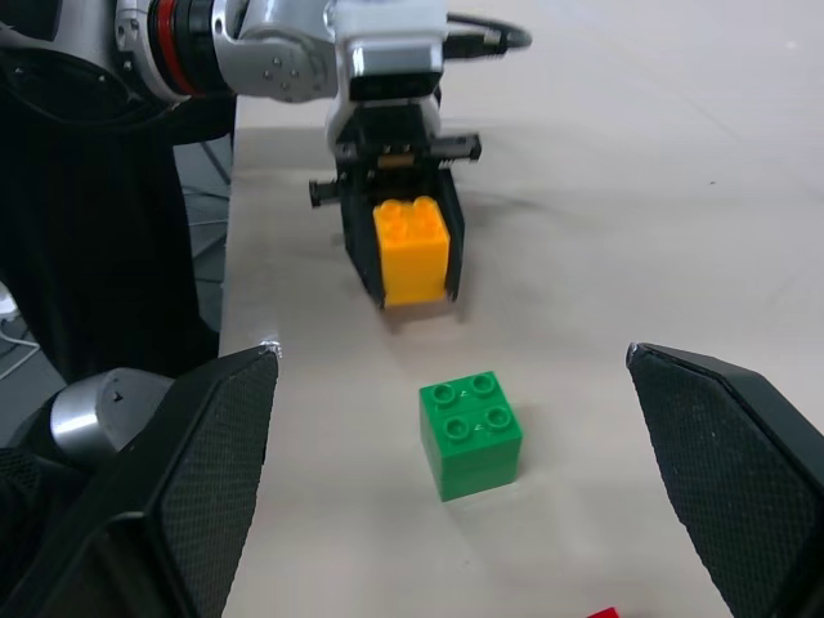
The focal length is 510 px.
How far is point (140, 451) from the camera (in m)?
0.064
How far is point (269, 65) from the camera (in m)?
0.267
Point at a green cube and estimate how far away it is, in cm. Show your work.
Pixel: (470, 430)
Opposite edges: (456, 379), (486, 489)
Size in pixels = sqrt((486 - 456)^2 + (489 - 379)^2) = 114 px
Actual size ≈ 4.3 cm
Distance from the camera = focal length * actual size / size in pixels = 510 * 4.3 / 114 = 19.2 cm
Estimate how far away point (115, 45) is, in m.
0.273
